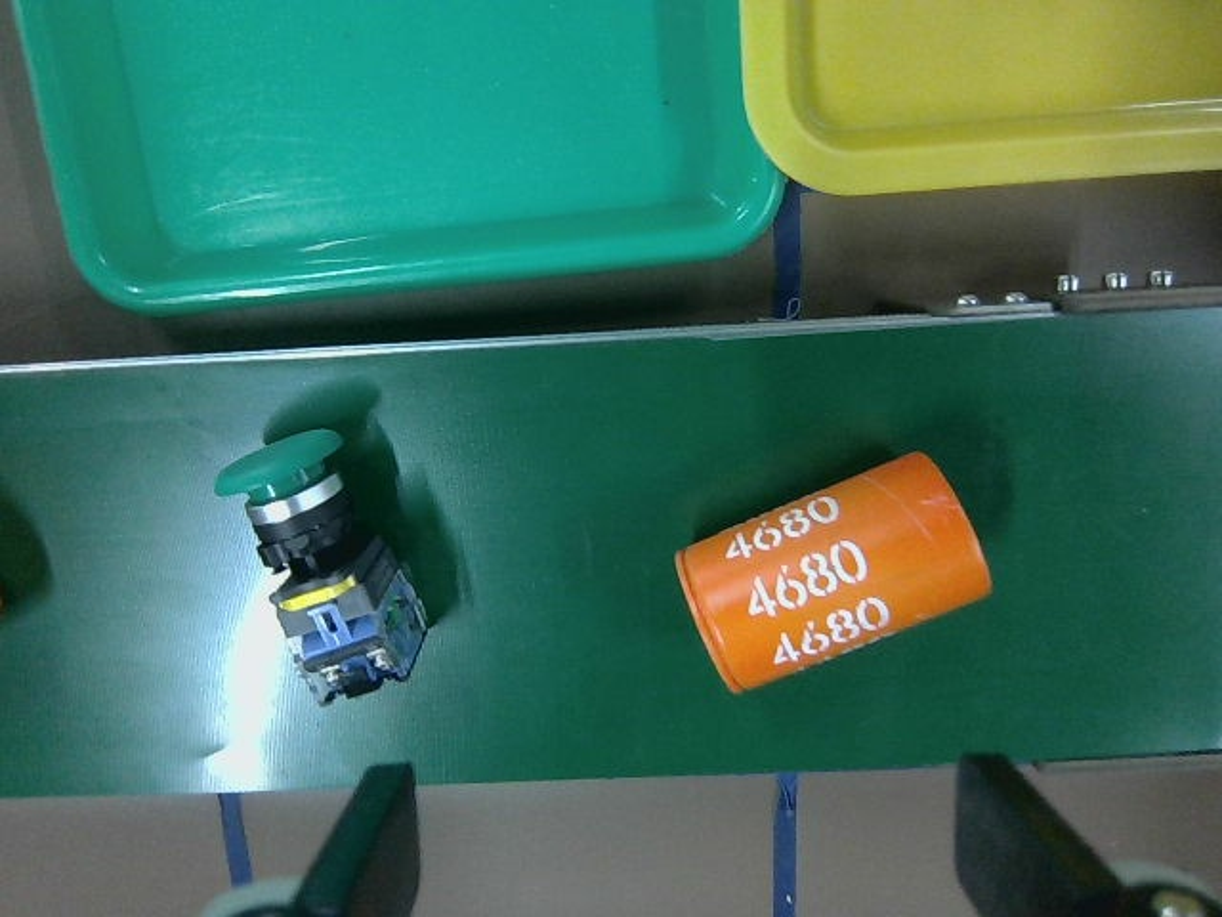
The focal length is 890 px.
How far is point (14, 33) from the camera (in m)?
0.32
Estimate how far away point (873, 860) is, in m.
0.39
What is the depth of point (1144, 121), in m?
0.30
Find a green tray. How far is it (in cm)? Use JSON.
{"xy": [249, 153], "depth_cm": 32.3}
